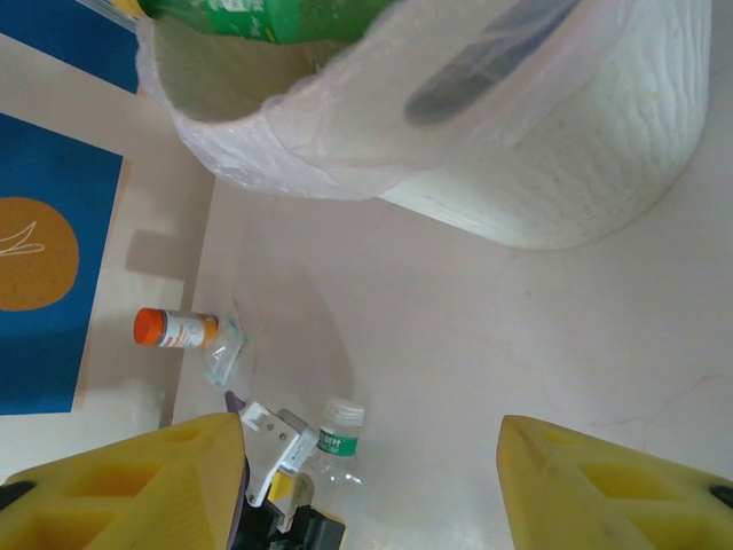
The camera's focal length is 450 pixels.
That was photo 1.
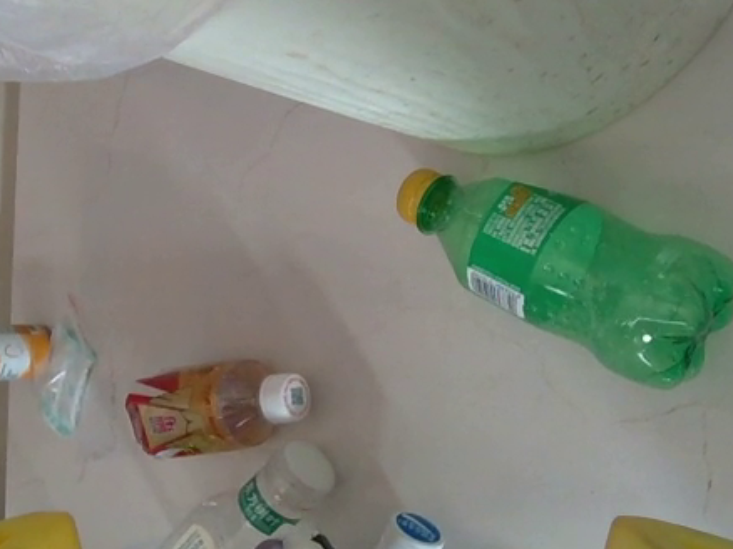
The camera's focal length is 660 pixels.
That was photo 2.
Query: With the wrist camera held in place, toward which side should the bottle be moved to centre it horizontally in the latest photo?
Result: Left
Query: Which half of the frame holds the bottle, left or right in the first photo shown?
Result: Left
